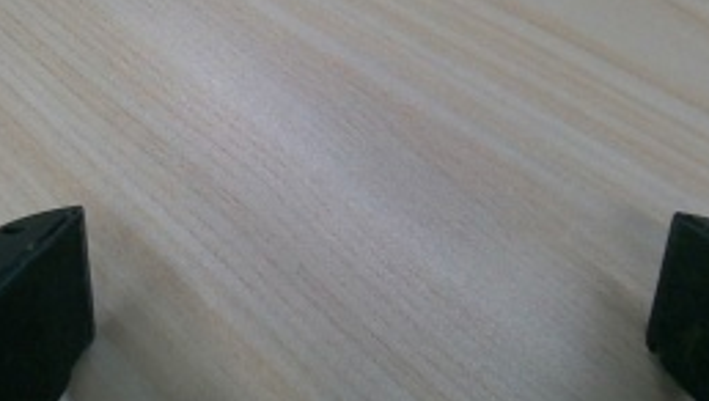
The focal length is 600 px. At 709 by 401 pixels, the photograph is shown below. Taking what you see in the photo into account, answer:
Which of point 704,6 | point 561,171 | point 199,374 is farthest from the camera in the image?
point 704,6

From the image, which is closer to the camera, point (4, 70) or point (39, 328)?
point (39, 328)

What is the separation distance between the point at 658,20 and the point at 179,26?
0.341 ft

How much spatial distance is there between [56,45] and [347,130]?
0.07m

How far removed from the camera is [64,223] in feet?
0.23

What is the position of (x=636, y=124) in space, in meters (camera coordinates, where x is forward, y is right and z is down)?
(0.122, 0.055, -0.015)

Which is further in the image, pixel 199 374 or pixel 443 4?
pixel 443 4

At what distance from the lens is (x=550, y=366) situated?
99mm

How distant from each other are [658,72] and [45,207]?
12.4 centimetres

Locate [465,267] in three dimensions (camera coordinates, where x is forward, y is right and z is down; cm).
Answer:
(10.5, 1.9, 1.2)

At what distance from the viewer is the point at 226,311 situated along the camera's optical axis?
0.324 ft

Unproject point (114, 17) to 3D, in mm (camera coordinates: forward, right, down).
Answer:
(125, -52, -40)

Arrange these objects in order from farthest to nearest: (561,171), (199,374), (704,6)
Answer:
1. (704,6)
2. (561,171)
3. (199,374)

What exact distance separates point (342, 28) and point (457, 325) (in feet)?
0.22

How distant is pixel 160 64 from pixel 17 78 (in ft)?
0.10

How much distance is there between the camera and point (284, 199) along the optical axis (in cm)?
10.9

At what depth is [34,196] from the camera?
0.11 meters

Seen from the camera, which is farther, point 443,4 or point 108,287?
point 443,4

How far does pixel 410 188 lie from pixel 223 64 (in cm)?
4.6

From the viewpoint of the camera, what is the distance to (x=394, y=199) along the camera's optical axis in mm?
110

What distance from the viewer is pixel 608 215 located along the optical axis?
0.367ft

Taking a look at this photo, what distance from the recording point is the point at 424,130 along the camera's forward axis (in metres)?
0.12

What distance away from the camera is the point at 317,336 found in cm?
9.8
